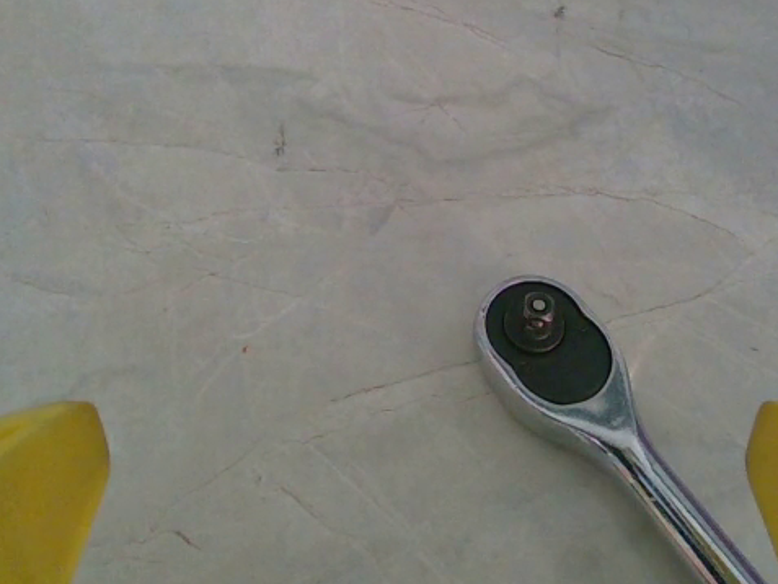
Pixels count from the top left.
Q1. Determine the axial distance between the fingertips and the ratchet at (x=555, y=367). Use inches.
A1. 1.6 inches more.

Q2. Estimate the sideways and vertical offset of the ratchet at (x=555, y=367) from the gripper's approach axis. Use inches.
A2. It's 1.1 inches to the right and 0.9 inches down in the gripper's frame.

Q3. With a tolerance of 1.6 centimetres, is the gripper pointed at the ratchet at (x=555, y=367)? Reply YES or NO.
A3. NO

